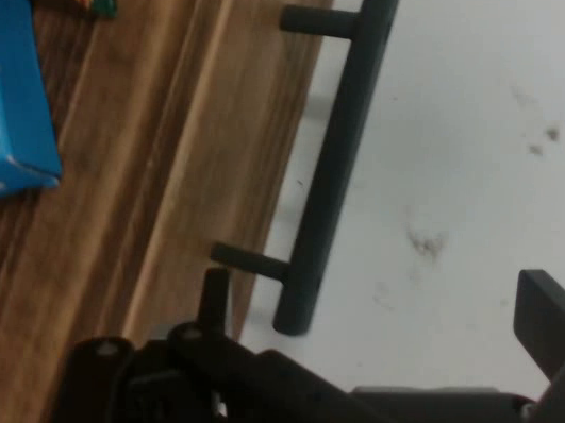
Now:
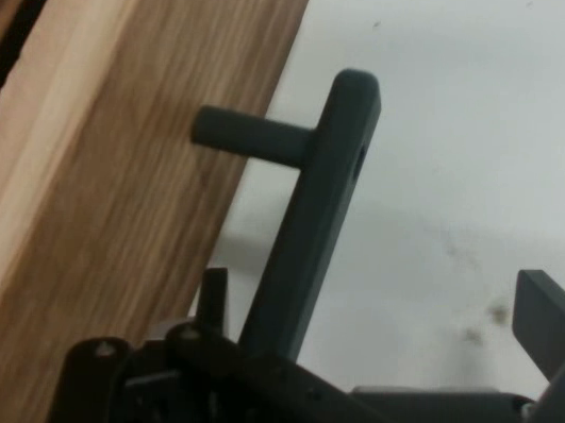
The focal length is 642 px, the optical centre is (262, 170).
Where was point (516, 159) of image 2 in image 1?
[561, 27]
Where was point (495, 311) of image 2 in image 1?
[549, 133]
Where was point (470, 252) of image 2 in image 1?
[530, 95]
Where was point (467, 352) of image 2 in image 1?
[530, 161]
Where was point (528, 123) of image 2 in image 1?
out of view
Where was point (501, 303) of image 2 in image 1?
[553, 127]
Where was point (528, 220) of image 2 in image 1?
out of view
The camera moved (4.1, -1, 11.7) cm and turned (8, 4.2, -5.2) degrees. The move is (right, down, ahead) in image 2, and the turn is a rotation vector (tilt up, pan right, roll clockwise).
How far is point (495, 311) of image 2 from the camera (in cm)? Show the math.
Same point in image 1: (549, 133)
Lens distortion: small
With the camera's turn undone = (549, 133) rotated by (-8, -4.2, 5.2) degrees = (493, 246)
Parallax in y = 246 - 311 = -65 px
Pixels from centre = 246 - 170 = 76 px
Depth = (focal length * move down - pixels from centre * move ahead) / parallax = (642 * (-1) - 76 * 11.7) / (-65) = (-642 - 889.2) / (-65) = -1531.2 / (-65) = 23.6 cm
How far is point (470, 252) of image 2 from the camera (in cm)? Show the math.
Same point in image 1: (530, 95)
Lens distortion: small
With the camera's turn undone = (530, 95) rotated by (-8, -4.2, 5.2) degrees = (477, 207)
Parallax in y = 207 - 252 = -45 px
Pixels from centre = 207 - 170 = 37 px
Depth = (focal length * move down - pixels from centre * move ahead) / parallax = (642 * (-1) - 37 * 11.7) / (-45) = (-642 - 432.9) / (-45) = -1074.9 / (-45) = 23.9 cm
